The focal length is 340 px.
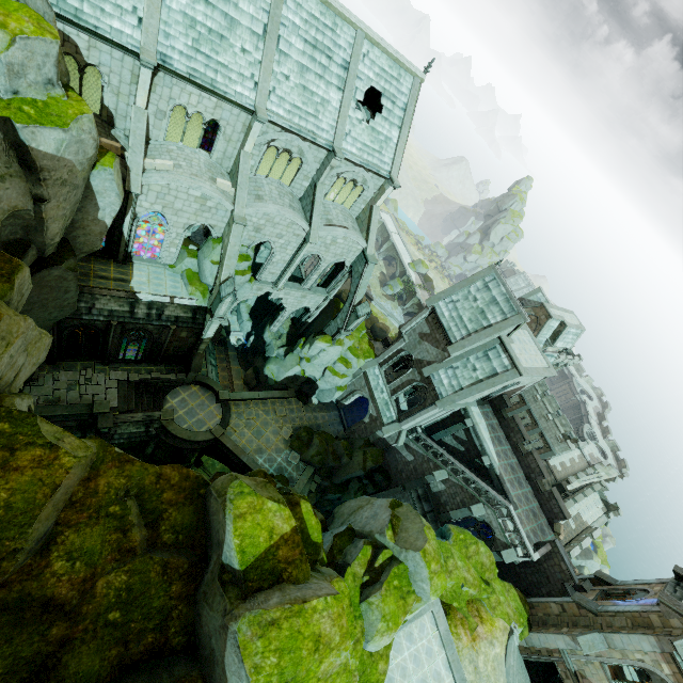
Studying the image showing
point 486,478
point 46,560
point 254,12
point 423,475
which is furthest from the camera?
point 423,475

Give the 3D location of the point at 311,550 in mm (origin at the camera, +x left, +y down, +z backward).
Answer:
(1157, 7937, -12992)

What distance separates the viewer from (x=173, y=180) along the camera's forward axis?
64.5 ft

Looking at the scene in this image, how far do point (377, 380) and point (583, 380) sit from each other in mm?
66738

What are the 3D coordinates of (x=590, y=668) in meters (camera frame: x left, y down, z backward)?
(-14.82, 19.46, -20.31)

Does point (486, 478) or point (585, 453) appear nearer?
point (486, 478)

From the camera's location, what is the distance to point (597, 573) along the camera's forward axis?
80.2 ft

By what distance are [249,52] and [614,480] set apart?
77.3m

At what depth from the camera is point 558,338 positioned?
45000 millimetres

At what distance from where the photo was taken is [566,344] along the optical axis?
47.5 meters

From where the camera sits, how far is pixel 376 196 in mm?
29047

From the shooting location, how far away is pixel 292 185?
86.2 feet

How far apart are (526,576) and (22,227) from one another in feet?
121

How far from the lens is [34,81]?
1059 cm

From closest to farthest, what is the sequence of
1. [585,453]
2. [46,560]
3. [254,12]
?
1. [46,560]
2. [254,12]
3. [585,453]

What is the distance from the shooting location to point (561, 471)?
51.6m

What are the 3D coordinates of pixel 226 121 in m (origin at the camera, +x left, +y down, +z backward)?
(7.03, -13.50, -20.92)

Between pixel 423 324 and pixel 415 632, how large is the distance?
852 inches

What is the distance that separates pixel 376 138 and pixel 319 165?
502 cm

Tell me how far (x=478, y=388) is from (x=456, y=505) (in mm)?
9873

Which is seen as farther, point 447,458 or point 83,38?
point 447,458

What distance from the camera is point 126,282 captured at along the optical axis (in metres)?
22.7
